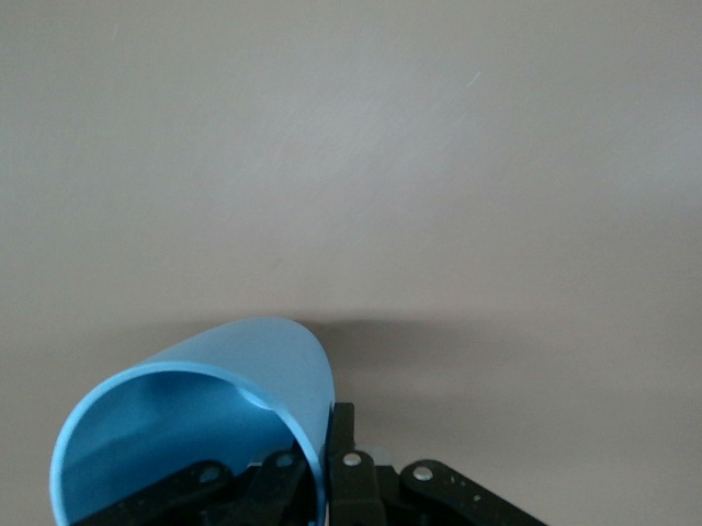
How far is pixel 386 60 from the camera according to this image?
0.221 m

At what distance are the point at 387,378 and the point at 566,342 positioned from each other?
0.105 meters

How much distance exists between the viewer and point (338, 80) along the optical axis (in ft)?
0.726

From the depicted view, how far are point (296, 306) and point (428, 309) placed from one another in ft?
0.240

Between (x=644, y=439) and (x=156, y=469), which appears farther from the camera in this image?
(x=644, y=439)

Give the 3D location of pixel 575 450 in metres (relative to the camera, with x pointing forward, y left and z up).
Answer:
(0.251, -0.132, -0.109)

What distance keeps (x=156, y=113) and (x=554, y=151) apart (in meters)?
0.213

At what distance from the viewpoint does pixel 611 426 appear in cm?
25.0

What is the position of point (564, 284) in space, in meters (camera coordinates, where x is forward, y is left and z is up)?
(0.239, -0.118, -0.009)

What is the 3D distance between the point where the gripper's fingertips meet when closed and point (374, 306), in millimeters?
86

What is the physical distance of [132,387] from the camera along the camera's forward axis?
144mm

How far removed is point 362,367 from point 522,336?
0.093 meters

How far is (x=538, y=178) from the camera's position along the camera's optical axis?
0.231 m

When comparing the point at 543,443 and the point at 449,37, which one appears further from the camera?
the point at 543,443

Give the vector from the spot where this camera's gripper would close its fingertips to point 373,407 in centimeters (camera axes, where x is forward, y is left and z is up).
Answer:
(8.0, -2.1, -1.8)

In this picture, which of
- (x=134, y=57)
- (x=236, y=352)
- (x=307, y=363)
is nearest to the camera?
(x=236, y=352)

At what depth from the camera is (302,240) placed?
0.759 feet

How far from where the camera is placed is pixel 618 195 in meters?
0.233

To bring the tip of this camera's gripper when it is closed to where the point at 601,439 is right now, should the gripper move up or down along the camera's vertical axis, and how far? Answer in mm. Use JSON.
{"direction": "down", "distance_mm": 41}

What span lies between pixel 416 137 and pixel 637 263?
0.474ft

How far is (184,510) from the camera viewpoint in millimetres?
99

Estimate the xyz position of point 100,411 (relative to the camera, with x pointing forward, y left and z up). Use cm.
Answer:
(12.7, 7.7, -4.3)

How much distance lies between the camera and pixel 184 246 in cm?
23.0

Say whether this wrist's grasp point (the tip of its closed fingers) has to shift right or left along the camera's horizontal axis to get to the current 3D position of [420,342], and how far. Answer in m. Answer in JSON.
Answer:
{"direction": "right", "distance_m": 0.048}

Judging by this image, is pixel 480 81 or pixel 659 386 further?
pixel 659 386

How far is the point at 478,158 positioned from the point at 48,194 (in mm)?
230

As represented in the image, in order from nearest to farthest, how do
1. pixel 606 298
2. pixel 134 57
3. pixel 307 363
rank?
pixel 307 363 → pixel 134 57 → pixel 606 298
